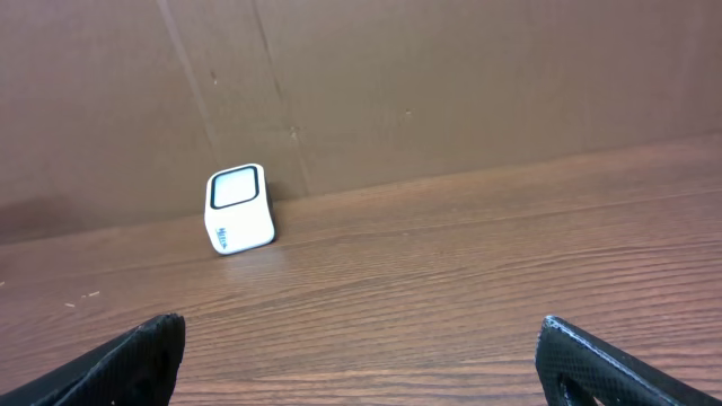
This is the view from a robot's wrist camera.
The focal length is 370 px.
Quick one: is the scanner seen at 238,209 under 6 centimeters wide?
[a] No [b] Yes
[a] No

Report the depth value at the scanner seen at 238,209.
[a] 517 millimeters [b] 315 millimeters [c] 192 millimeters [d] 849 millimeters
[a] 517 millimeters

